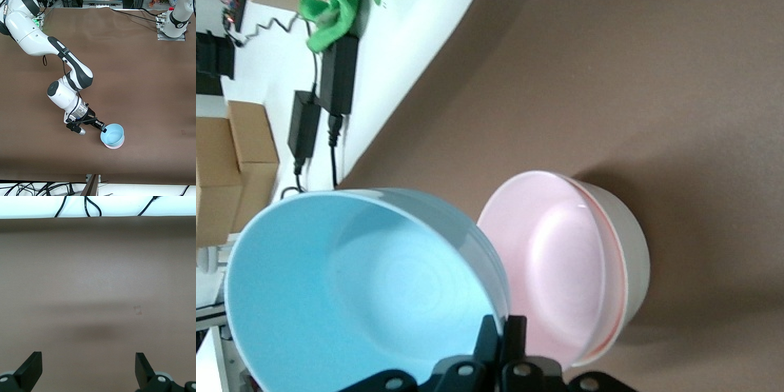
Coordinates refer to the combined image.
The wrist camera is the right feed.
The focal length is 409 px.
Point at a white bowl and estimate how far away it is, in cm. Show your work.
Position in the image: (631, 255)
Edges: (537, 171), (609, 348)
Span in the image = √((609 - 537)² + (348 - 171)²) = 191 px
Physical span ≈ 10.9 cm
Depth = focal length × physical span / span in the image = 409 × 10.9 / 191 = 23.3 cm
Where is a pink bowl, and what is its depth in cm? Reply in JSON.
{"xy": [558, 271], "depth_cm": 28.5}
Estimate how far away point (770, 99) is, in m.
0.199
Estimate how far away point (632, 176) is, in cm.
25.8
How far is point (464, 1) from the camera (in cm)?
37.9
